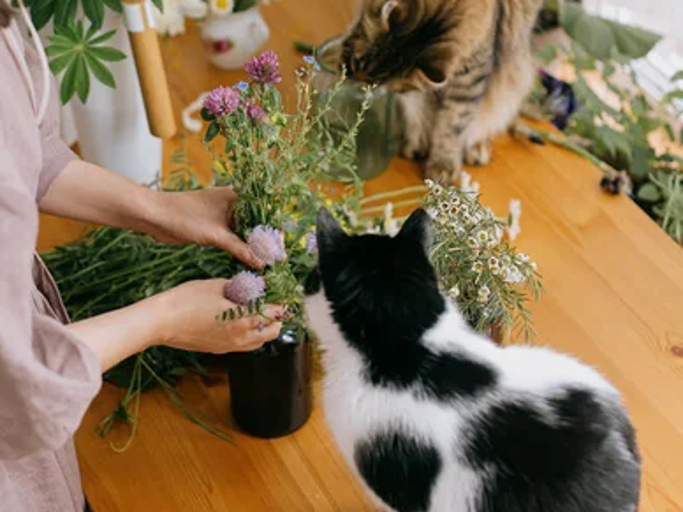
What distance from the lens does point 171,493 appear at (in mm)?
1111

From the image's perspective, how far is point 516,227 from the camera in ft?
4.50

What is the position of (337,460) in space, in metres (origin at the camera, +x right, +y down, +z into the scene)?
(-0.01, 0.23, 1.14)

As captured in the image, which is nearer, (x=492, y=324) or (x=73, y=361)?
(x=73, y=361)

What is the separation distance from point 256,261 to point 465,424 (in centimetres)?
26

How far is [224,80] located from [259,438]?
0.71 metres

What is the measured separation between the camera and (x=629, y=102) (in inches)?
66.5

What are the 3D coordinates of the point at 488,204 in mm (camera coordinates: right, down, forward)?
(213, -75, 1462)

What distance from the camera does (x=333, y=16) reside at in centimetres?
178

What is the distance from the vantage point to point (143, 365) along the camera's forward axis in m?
1.18

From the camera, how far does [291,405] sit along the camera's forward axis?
44.3 inches

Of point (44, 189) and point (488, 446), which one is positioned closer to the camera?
point (488, 446)

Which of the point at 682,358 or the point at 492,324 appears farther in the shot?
the point at 682,358

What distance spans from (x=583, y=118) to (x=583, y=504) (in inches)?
33.5

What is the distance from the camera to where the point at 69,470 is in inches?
40.0

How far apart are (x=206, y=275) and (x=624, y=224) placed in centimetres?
60

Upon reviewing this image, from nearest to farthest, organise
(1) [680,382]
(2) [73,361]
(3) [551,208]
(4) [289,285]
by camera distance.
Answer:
(2) [73,361]
(4) [289,285]
(1) [680,382]
(3) [551,208]

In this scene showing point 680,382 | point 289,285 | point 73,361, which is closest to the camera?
point 73,361

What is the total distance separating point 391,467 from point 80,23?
2.30 feet

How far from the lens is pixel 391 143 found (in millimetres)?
1492

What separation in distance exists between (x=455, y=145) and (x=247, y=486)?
0.62 metres

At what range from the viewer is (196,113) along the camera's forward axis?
1559 mm

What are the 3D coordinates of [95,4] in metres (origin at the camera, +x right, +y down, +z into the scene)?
(-0.29, -0.30, 1.17)
